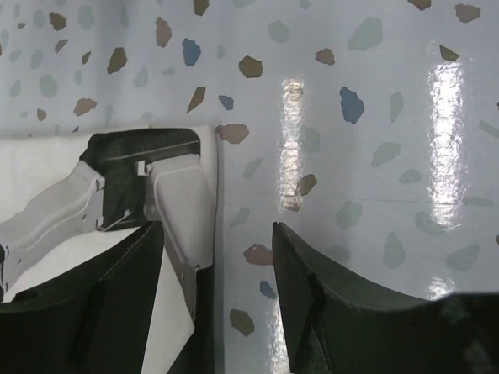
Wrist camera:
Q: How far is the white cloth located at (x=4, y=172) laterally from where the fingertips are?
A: Left 151 millimeters
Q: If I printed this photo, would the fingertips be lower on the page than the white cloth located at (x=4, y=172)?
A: Yes
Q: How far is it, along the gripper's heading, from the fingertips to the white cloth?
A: 72 millimeters
